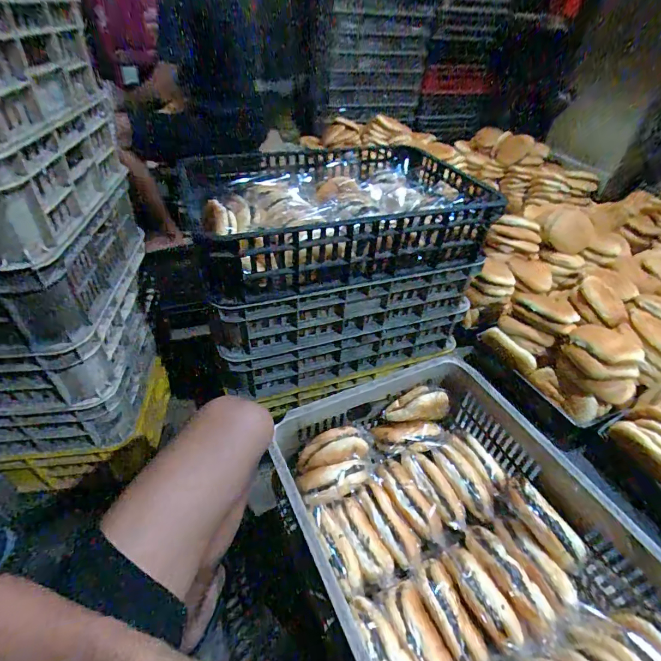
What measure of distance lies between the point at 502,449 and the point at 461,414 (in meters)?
0.099

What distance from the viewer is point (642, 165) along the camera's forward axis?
1688 mm

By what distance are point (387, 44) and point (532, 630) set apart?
2.370m

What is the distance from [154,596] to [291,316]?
475 millimetres

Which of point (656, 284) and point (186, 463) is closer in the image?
point (186, 463)

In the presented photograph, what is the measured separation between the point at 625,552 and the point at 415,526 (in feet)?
0.991

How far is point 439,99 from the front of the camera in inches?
89.68

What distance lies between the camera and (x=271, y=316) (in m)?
0.733

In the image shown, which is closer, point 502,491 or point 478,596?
point 478,596

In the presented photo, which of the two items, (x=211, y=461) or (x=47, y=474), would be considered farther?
(x=47, y=474)

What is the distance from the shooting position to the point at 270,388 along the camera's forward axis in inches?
33.72

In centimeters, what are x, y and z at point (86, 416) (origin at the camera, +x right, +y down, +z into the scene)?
(-42.4, 14.9, 67.1)

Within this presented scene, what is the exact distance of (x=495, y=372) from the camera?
3.525 feet

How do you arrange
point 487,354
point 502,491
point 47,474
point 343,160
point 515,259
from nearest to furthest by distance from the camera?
point 502,491 → point 47,474 → point 343,160 → point 487,354 → point 515,259

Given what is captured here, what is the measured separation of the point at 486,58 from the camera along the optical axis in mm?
2282

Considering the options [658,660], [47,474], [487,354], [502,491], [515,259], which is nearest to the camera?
[658,660]

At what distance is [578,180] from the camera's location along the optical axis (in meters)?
1.765

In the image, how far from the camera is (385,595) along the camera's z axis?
534 millimetres

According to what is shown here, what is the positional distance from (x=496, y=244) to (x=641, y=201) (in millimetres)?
801

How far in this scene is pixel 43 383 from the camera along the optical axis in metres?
0.613

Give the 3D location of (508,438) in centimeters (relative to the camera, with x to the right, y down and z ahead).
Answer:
(32.6, 19.8, 70.9)

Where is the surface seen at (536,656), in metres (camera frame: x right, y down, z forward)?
(0.267, 0.423, 0.499)

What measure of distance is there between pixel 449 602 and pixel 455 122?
8.678 ft
